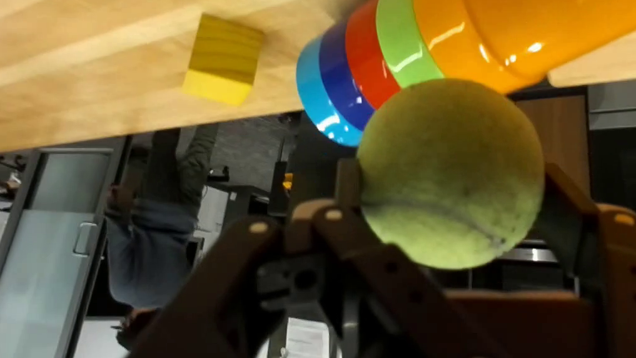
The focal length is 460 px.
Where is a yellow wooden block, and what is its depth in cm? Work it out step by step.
Pixel: (224, 59)
Edges: (213, 100), (234, 22)
Size in the image = sqrt((234 - 213)^2 + (100 - 22)^2) = 81 px
Actual size: about 6.6 cm
Depth = focal length * actual size / size in the image = 460 * 6.6 / 81 = 37.5 cm
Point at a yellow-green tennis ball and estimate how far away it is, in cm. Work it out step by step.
Pixel: (451, 174)
Edges: (443, 79), (461, 269)
Size in the image = sqrt((461 - 443)^2 + (269 - 79)^2) = 191 px
Actual size: about 6.0 cm
Depth = focal length * actual size / size in the image = 460 * 6.0 / 191 = 14.5 cm
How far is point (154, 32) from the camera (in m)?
0.40
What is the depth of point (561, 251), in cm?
13.9
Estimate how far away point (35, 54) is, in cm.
45.1
